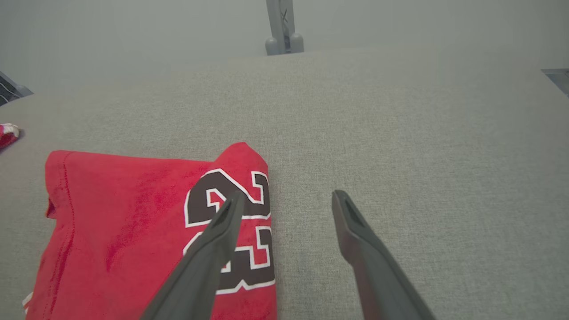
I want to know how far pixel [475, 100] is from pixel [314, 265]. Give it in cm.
About 26.9 cm
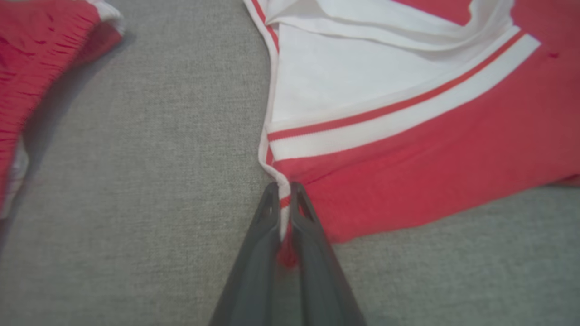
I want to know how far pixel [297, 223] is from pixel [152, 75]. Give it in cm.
About 11.2 cm
